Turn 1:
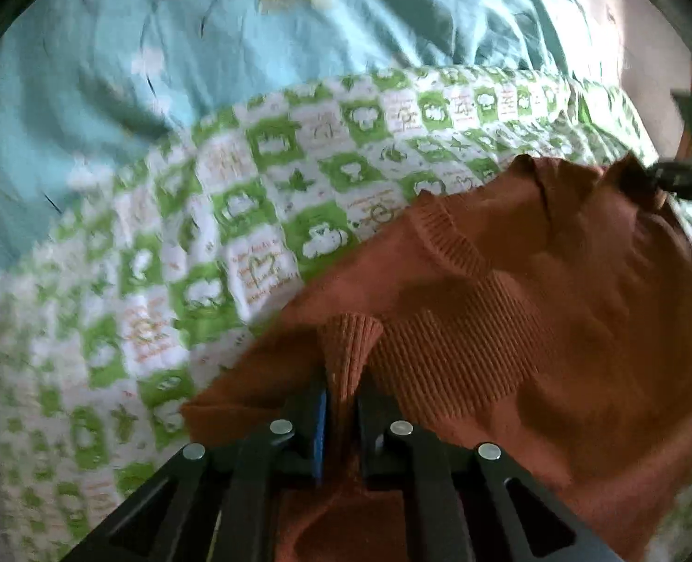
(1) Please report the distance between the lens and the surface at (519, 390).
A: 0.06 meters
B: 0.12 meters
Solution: B
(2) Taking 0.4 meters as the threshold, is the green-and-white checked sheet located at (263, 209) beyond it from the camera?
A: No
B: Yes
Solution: A
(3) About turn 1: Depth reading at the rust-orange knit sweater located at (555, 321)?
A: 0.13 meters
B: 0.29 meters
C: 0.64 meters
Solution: A
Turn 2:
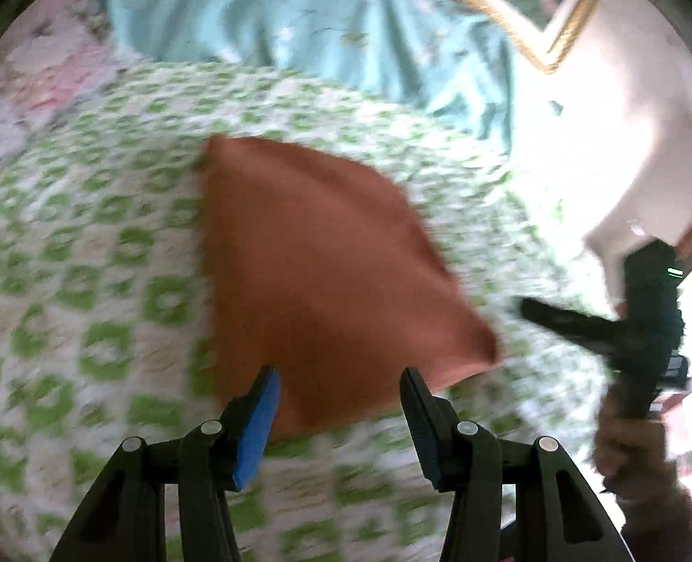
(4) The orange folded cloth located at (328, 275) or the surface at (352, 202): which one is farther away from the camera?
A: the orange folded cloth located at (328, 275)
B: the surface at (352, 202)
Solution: B
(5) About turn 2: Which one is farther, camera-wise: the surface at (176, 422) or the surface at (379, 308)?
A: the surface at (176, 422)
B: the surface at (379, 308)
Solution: B
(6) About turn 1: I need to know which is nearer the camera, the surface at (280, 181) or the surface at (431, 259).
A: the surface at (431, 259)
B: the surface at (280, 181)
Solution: A
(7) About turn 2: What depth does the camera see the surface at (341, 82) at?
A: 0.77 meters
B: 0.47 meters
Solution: B
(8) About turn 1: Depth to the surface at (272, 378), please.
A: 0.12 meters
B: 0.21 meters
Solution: A
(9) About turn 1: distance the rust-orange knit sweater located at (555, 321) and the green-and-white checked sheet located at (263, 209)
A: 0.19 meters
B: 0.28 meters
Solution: A
